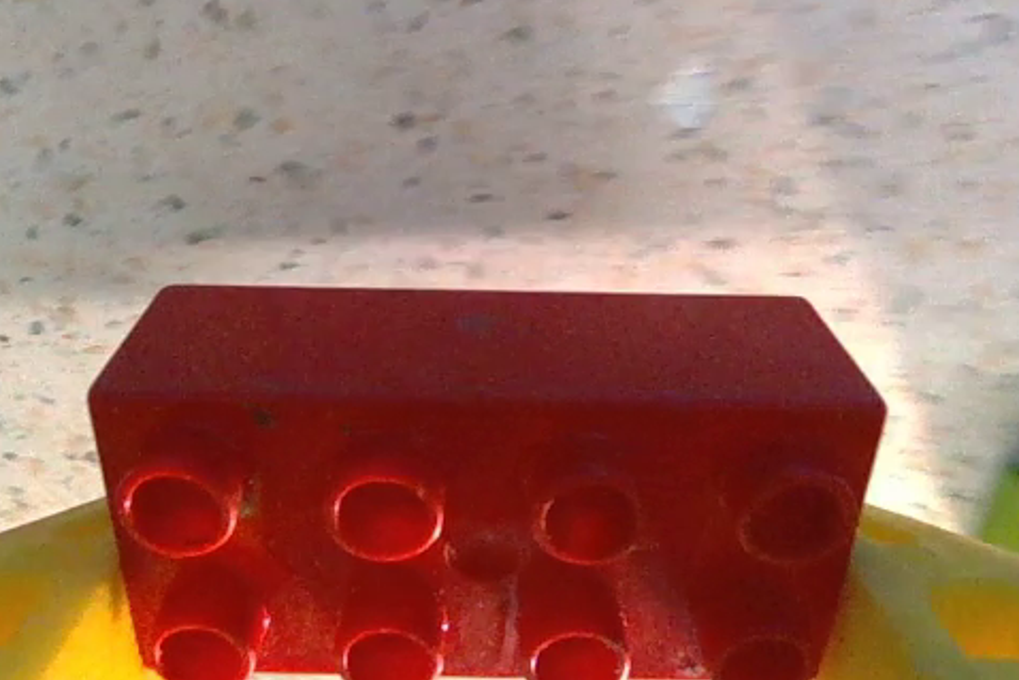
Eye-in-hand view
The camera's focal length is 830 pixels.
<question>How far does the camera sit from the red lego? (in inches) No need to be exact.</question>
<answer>3</answer>
